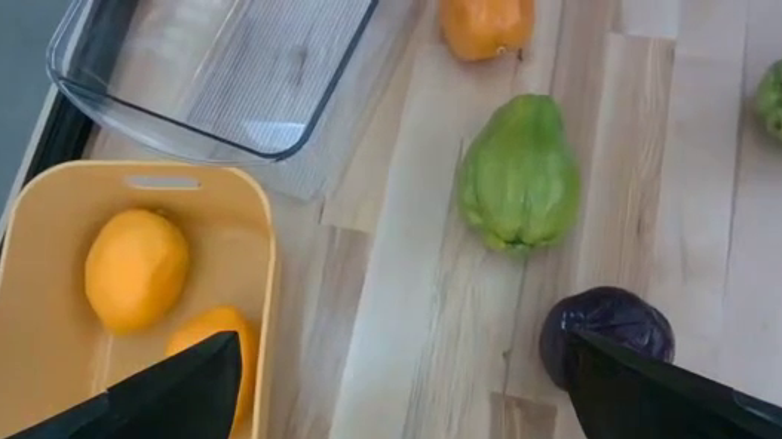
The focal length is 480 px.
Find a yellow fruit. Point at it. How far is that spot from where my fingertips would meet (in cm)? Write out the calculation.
Where the fingertips would meet: at (402, 355), depth ≈ 11.0 cm
Yellow fruit: at (137, 260), depth ≈ 27.5 cm
Ahead = object depth - fingertip depth = 27.5 - 11.0 = 16.5 cm
Right of the fingertips ≈ -13.7 cm
Down from the fingertips ≈ -2.6 cm
Distance = √(ahead² + right² + down²) = √(16.5² + (-13.7)² + (-2.6)²) = 21.6 cm
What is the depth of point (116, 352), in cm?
31.0
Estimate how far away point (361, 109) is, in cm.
33.8
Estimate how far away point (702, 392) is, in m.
0.07
